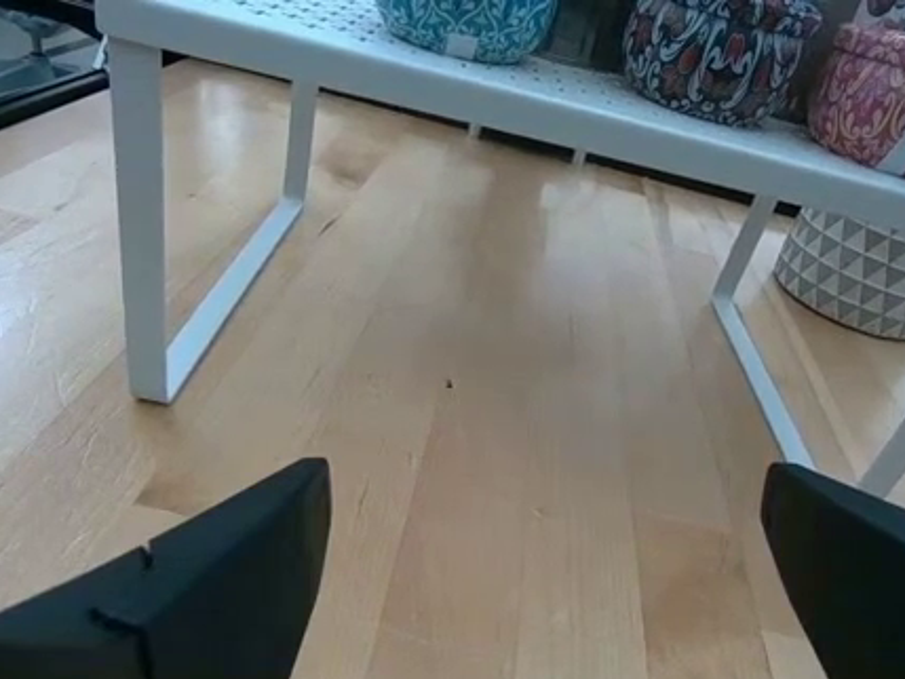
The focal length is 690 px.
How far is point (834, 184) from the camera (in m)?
0.21
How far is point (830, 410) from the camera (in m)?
0.41
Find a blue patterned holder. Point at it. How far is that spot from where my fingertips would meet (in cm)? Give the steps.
Where the fingertips would meet: at (555, 495), depth ≈ 10.9 cm
Blue patterned holder: at (501, 43), depth ≈ 21.4 cm
Ahead = object depth − fingertip depth = 21.4 − 10.9 = 10.5 cm
Right of the fingertips ≈ -0.7 cm
Down from the fingertips ≈ -12.4 cm
Total distance = √(ahead² + right² + down²) = √(10.5² + (-0.7)² + (-12.4)²) = 16.3 cm
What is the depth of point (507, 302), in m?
0.42
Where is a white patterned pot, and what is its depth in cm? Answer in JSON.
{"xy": [880, 277], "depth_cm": 47.9}
